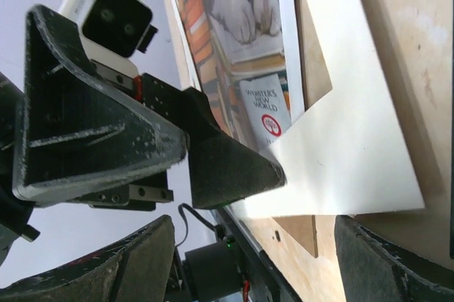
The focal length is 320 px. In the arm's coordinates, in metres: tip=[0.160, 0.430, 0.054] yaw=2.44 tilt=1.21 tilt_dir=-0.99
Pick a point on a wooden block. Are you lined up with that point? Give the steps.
Wooden block: pixel (298, 226)
Spot straight below the gripper: (330, 201)
Error right in the image: about -0.028 m
Error up in the image: about -0.041 m
Image right, in the arm's axes = (cos(yaw), sin(yaw)) = (cos(2.44), sin(2.44)) = (-0.764, 0.645)
Image up, in the arm's axes = (-sin(yaw), cos(yaw)) = (-0.645, -0.764)
Move = error right * image right + error up * image up = -0.028 * (-0.764, 0.645) + (-0.041) * (-0.645, -0.764) = (0.048, 0.013) m
New position = tip + move = (0.160, 0.430) + (0.048, 0.013) = (0.208, 0.443) m
Length of the move = sqrt(0.048^2 + 0.013^2) = 0.050 m
Lined up (within 0.02 m)? 0.050 >= 0.02, so no
